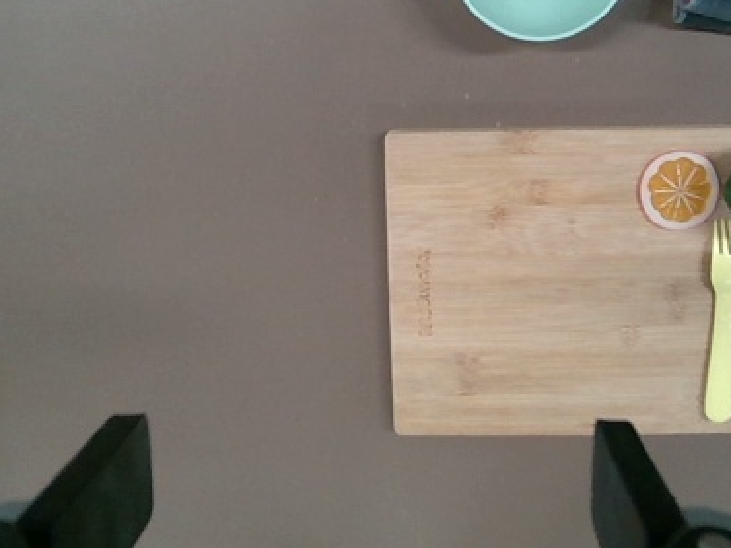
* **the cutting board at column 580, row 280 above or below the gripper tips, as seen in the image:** Above.
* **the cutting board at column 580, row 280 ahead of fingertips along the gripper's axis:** 39.1 cm.
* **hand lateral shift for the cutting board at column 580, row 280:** Right 12.7 cm.
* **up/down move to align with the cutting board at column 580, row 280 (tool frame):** Down 7.3 cm.
